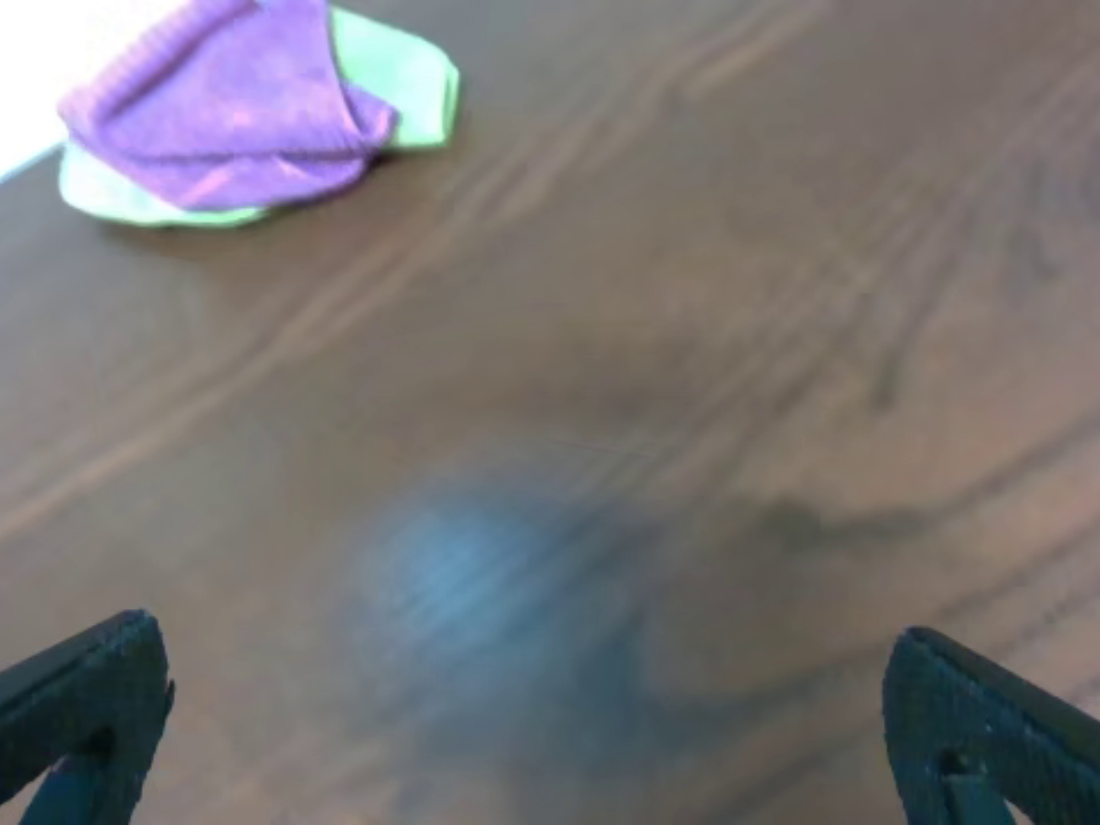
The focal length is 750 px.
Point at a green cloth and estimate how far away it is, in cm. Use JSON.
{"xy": [397, 67], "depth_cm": 38.9}
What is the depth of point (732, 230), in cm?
29.4
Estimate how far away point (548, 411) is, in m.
0.27
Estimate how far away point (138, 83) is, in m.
0.38
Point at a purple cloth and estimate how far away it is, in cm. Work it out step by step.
Location: (223, 115)
Endpoints: (134, 178), (331, 55)
Span in the image = √((331 − 134)² + (178 − 55)²) = 232 px
Real span ≈ 11.6 cm
Distance from the camera = focal length × real span / span in the image = 750 × 11.6 / 232 = 37.5 cm
